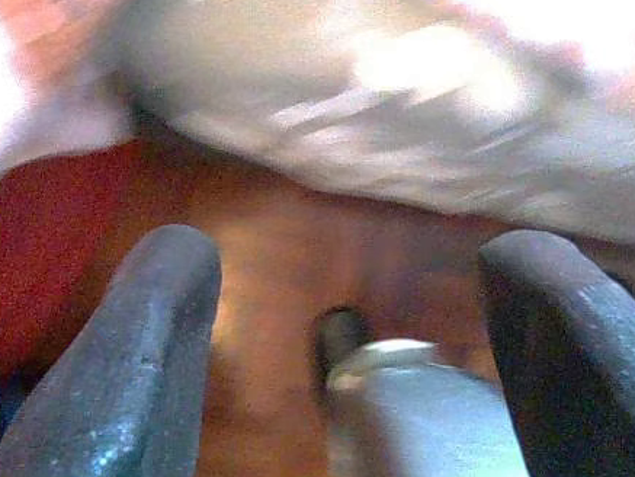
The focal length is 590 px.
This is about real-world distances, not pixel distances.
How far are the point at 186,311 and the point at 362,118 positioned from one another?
0.879ft

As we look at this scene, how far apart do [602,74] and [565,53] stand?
0.022 metres

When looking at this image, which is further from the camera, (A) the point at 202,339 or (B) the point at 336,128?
(B) the point at 336,128

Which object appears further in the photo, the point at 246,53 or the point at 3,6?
the point at 246,53

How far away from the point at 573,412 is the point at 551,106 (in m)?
0.244

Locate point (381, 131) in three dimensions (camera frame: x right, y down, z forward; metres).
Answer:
(0.036, -0.062, 0.338)

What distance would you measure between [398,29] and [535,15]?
57 millimetres

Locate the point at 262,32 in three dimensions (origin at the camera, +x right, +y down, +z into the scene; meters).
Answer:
(-0.027, -0.098, 0.275)

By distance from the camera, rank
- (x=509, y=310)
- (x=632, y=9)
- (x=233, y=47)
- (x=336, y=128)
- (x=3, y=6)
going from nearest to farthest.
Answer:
1. (x=509, y=310)
2. (x=3, y=6)
3. (x=632, y=9)
4. (x=233, y=47)
5. (x=336, y=128)

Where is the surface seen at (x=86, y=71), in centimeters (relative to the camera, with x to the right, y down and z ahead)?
(-9.2, -6.6, 23.0)

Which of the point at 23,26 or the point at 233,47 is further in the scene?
the point at 233,47

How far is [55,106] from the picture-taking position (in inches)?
9.23

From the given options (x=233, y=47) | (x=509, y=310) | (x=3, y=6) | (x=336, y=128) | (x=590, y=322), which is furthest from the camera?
(x=336, y=128)

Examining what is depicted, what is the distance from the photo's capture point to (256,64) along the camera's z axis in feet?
0.972

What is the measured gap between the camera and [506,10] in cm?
24.2

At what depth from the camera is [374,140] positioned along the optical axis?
0.352 m

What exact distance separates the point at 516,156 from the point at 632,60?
0.097 meters

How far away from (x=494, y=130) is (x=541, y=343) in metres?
0.252

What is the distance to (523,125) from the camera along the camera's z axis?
0.305m

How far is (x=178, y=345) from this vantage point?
7.1 centimetres

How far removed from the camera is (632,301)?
0.075m

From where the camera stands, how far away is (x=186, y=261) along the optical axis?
0.282 ft

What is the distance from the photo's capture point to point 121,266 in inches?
3.42
